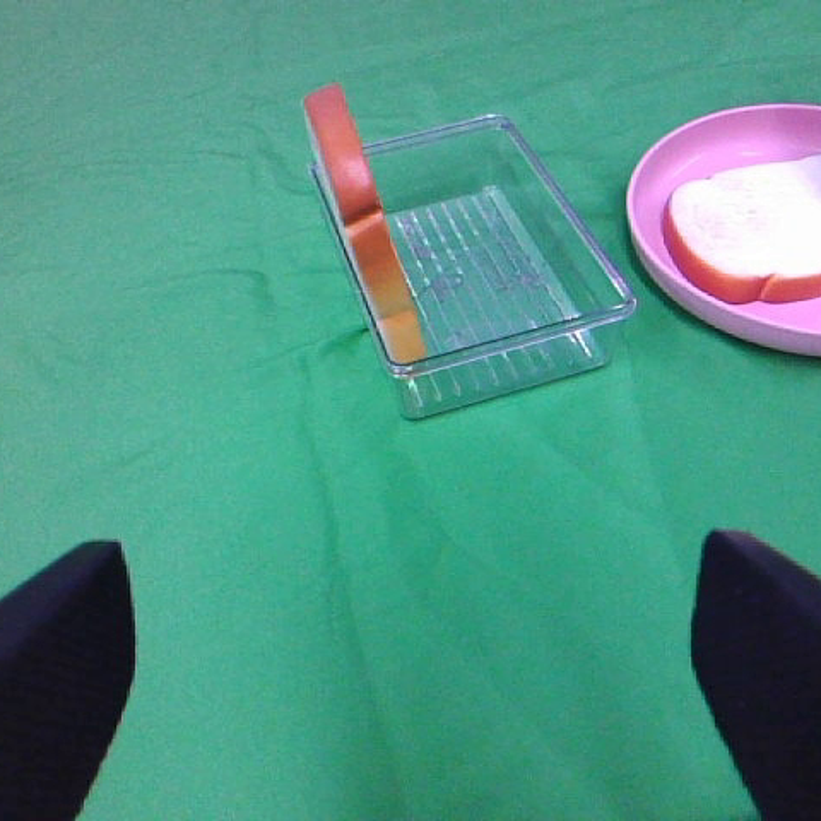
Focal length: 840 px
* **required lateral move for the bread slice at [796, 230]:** Right.
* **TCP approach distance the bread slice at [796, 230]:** 0.386m.
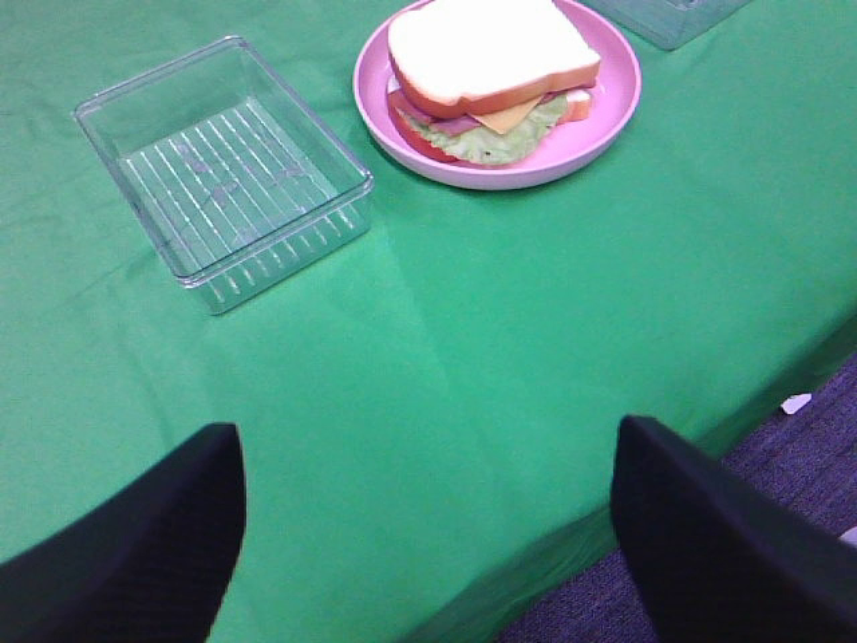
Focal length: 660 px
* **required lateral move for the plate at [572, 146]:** Right.
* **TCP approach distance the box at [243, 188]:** 0.374m.
